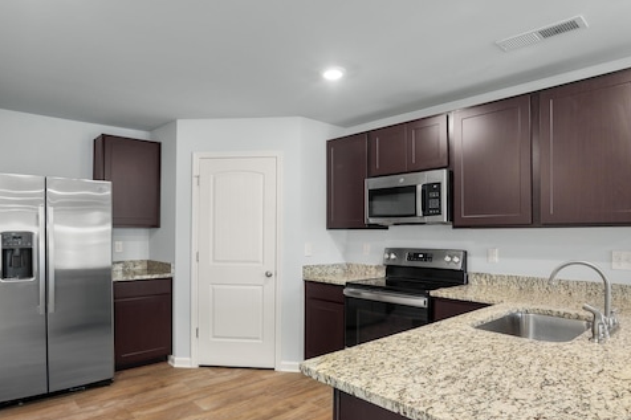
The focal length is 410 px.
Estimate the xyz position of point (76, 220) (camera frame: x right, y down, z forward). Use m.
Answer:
(-1.89, 0.08, 3.10)

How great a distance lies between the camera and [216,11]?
2.09 m

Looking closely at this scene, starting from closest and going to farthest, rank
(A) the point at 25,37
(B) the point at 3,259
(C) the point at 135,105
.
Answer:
(A) the point at 25,37, (B) the point at 3,259, (C) the point at 135,105

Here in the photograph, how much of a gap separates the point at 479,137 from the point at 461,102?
0.63 metres

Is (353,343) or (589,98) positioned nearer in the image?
(589,98)

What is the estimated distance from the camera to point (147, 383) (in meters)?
3.25

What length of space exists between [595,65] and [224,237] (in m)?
3.02

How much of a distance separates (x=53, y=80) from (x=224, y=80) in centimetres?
122

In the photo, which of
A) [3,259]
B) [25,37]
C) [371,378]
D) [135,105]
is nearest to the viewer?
[371,378]

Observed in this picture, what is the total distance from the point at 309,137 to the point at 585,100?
2.13 metres

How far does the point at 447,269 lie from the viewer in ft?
11.4

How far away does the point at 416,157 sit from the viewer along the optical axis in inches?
133

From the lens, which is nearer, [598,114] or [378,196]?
[598,114]

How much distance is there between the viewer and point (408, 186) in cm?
337

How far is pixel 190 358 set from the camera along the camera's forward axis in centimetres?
373

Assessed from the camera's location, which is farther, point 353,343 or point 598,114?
point 353,343

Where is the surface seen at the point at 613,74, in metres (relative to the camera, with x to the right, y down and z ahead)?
(1.65, -0.75, 2.56)

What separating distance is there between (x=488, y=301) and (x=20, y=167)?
155 inches

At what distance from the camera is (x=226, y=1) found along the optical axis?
6.62ft

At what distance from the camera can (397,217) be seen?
3.43m

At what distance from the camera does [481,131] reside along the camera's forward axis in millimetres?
3041

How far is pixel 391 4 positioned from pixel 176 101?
1985 mm

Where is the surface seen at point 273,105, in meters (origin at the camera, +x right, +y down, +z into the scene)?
(-0.37, -0.89, 3.59)
